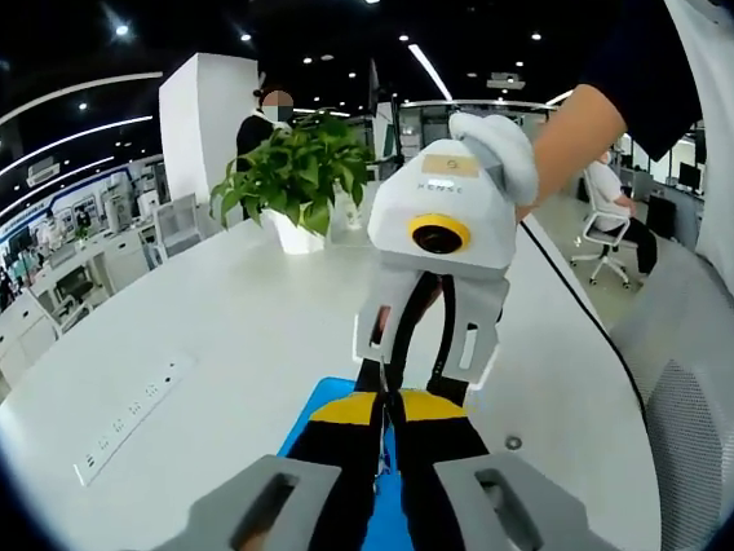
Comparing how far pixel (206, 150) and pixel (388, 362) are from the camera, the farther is pixel (206, 150).
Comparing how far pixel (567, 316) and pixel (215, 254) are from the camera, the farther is pixel (215, 254).
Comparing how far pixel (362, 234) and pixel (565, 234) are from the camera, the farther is pixel (565, 234).
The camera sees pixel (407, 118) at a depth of 200 in.
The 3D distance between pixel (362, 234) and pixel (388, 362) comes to 24 in.
